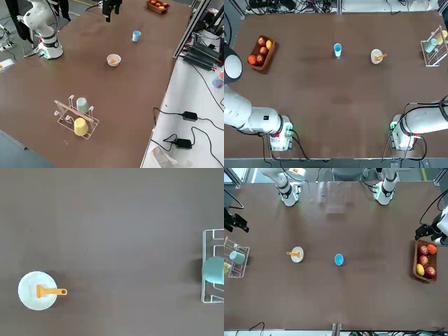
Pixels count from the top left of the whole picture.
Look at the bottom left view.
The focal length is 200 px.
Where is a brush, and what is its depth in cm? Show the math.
Location: (51, 291)
Opposite edges: (36, 291), (67, 291)
Size in the image = 67 - 36 = 31 px
Real size ≈ 9.5 cm
Depth = focal length * real size / size in the image = 200 * 9.5 / 31 = 61.3 cm
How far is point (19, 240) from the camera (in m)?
0.63
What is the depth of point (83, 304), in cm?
64.6
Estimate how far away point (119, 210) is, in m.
0.61
